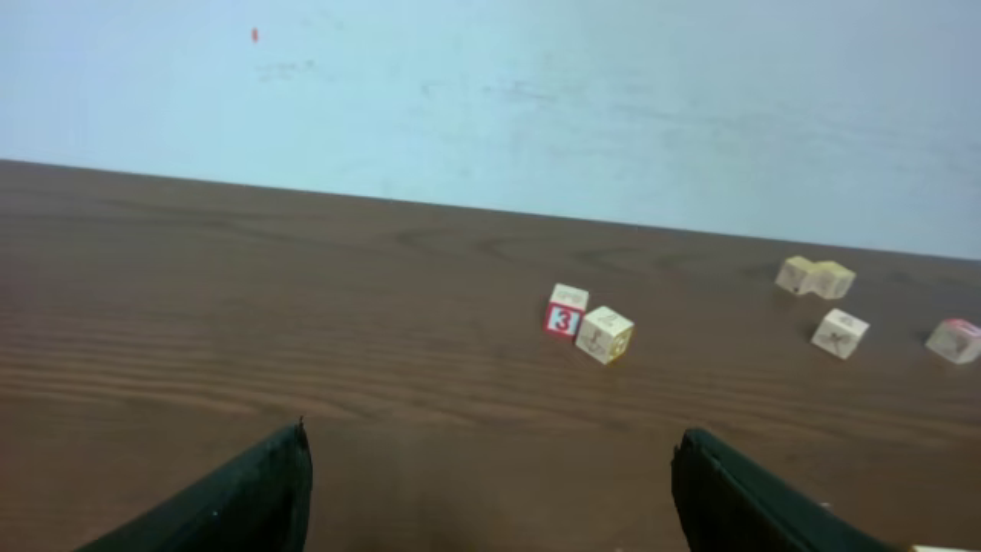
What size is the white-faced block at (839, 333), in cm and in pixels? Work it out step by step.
Physical span ≈ 3.8 cm
Opposite edges: (829, 352), (850, 314)
Span in pixels = √((850 - 829)² + (352 - 314)²) = 43 px
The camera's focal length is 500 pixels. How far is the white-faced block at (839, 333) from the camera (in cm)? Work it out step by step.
Distance from the camera = focal length × physical span / span in pixels = 500 × 3.8 / 43 = 44.2 cm
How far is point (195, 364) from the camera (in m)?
0.334
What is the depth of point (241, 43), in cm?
51.3
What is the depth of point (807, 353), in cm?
44.3
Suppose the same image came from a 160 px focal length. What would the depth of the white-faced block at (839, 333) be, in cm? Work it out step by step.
Distance from the camera = focal length × physical span / span in pixels = 160 × 3.8 / 43 = 14.1 cm
